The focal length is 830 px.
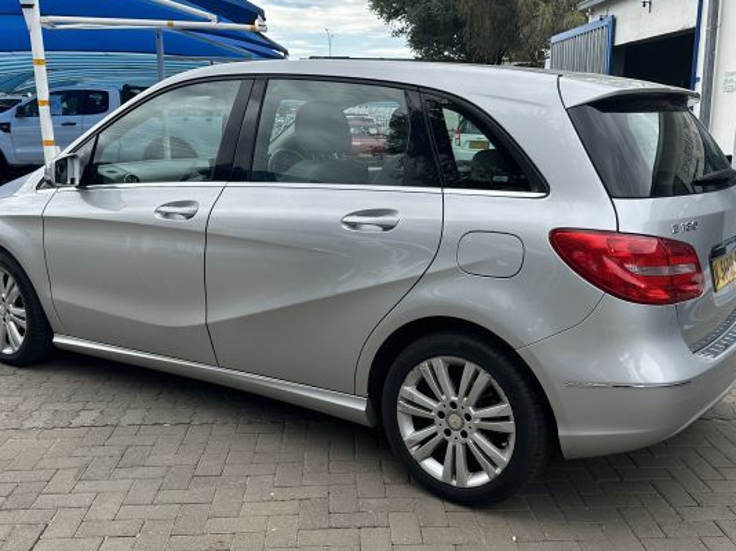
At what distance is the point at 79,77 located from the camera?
1687cm

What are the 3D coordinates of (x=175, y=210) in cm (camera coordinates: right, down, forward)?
(-91, -31, 400)

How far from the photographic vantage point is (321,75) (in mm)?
3764

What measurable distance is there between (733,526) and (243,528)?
1936mm

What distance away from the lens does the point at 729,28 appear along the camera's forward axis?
9895 millimetres

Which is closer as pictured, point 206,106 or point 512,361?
point 512,361

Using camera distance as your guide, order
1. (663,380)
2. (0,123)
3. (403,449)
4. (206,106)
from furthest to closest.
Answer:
1. (0,123)
2. (206,106)
3. (403,449)
4. (663,380)

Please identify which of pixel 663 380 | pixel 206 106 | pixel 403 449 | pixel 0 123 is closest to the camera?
pixel 663 380

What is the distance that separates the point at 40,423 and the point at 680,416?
3.08 metres

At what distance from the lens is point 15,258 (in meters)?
4.80

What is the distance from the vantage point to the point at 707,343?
319cm

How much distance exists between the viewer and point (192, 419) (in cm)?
427

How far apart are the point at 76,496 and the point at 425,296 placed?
1.67 metres

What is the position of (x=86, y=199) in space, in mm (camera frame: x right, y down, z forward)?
(-1475, -398, 4426)

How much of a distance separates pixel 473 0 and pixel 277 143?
1163 inches

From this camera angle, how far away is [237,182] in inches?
153

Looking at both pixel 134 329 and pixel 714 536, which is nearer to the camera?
pixel 714 536

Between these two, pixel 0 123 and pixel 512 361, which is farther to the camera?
pixel 0 123

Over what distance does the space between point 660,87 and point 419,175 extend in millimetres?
1093

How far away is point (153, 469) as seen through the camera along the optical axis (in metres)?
3.71

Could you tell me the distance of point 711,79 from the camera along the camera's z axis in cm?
1035

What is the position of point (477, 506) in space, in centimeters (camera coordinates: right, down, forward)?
(44, 94, 330)

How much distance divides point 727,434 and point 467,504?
1.61 m
